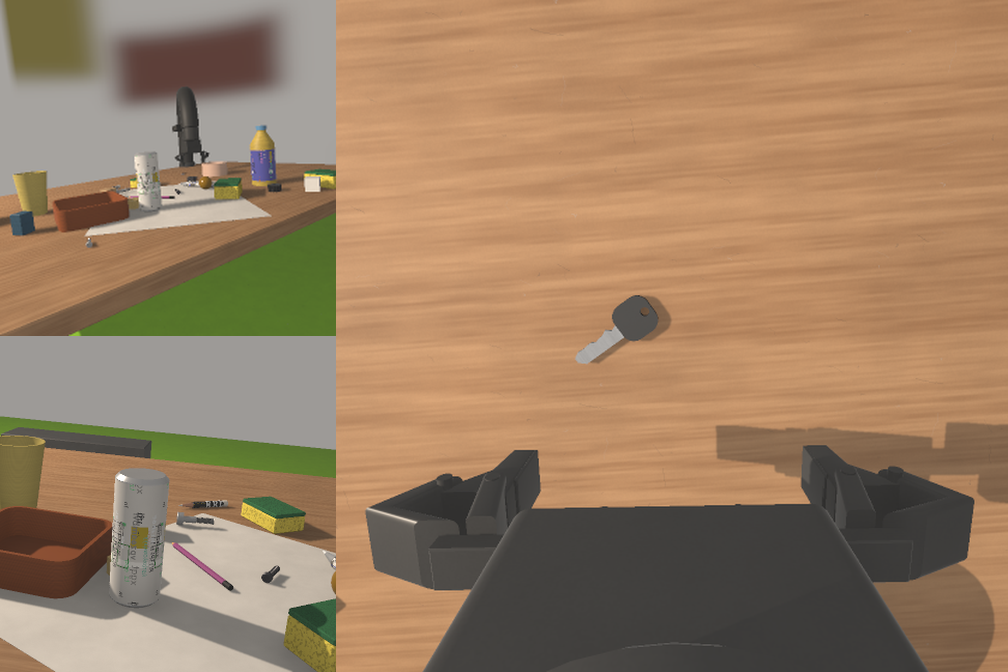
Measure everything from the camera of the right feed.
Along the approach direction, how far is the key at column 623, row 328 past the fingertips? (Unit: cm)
About 3.9 cm.

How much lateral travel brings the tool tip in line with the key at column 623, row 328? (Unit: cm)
Left 2.1 cm.

